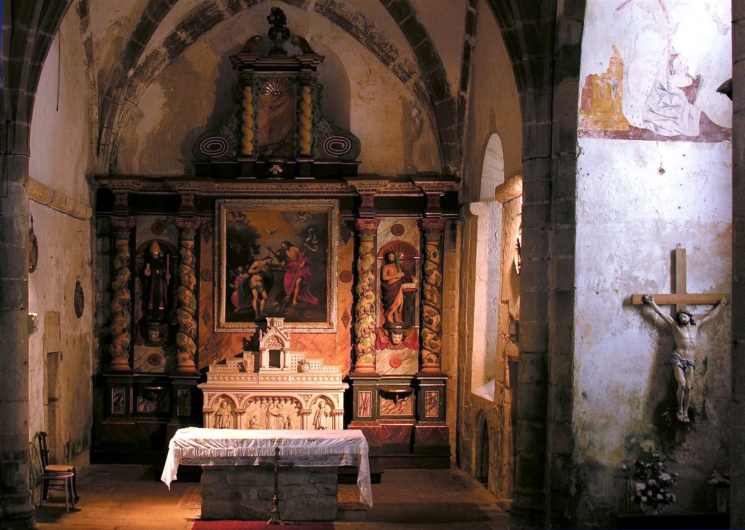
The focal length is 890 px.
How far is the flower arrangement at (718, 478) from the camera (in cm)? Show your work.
Edge pixels: (707, 478), (729, 479)
True size ≈ 22.2 cm
Size in pixels = √((729 - 707)² + (479 - 478)²) = 22 px
Distance = focal length × true size / size in pixels = 890 × 22.2 / 22 = 898.1 cm
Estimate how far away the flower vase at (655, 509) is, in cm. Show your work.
Edge pixels: (639, 505), (667, 506)
True size ≈ 28.2 cm
Size in pixels = √((667 - 639)² + (506 - 505)²) = 28 px
Distance = focal length × true size / size in pixels = 890 × 28.2 / 28 = 896.4 cm
